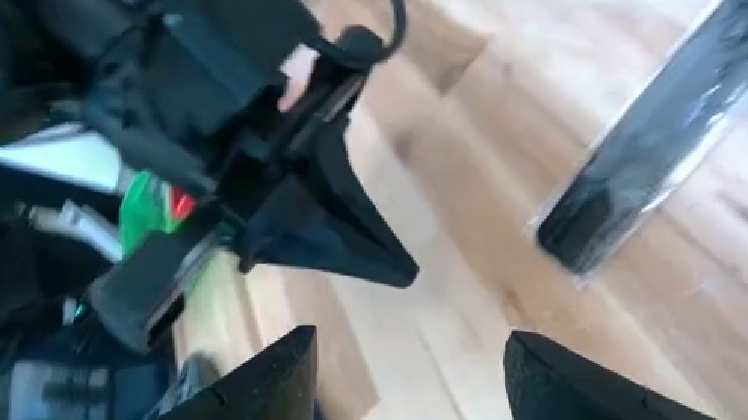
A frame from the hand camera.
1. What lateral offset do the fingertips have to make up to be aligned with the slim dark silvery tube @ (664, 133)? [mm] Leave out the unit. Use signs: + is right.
+105
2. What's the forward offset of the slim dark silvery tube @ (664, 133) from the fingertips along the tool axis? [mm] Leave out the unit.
98
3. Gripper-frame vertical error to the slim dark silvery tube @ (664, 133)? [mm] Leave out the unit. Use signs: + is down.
-36
